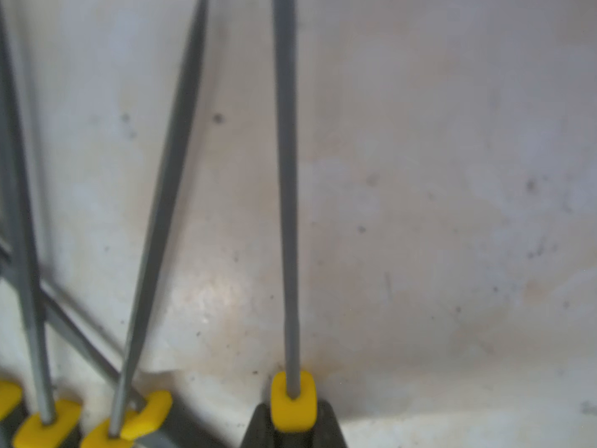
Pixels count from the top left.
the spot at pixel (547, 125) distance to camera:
5.7 cm
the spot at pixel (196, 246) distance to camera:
7.0 cm
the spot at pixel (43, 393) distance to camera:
8.5 cm
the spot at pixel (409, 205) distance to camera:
6.4 cm
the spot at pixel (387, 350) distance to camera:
7.8 cm
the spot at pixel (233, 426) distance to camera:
9.4 cm
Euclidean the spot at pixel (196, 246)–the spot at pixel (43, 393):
7.4 cm
